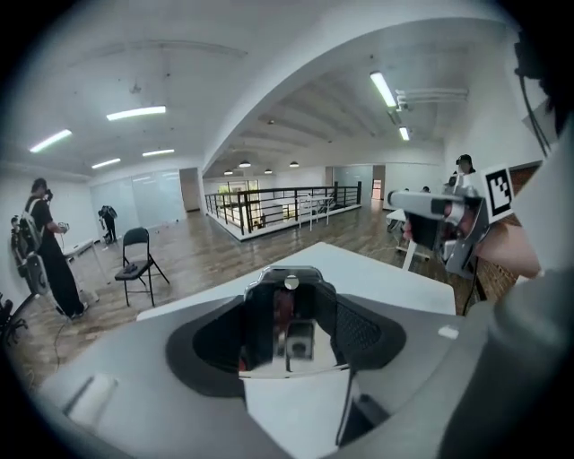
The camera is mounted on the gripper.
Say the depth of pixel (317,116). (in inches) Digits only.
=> 142.0
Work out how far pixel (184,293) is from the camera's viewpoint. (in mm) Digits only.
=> 1330
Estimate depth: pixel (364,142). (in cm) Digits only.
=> 479.5
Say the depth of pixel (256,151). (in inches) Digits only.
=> 216.3
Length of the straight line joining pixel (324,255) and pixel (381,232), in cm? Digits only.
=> 298.1
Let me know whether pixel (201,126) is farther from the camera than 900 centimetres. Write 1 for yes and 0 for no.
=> 0
